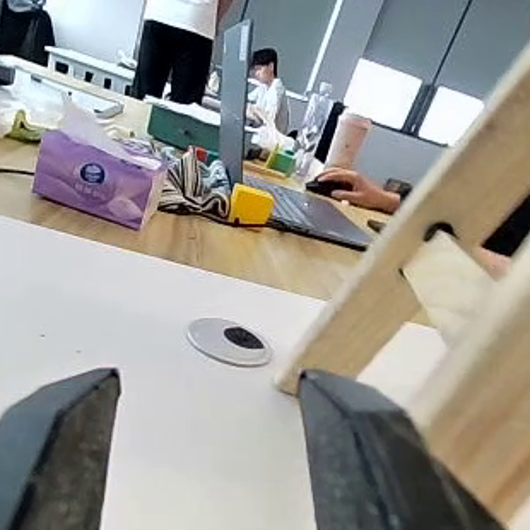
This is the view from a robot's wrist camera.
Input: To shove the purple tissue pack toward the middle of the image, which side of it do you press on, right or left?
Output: left
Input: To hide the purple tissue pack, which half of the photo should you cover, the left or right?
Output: left
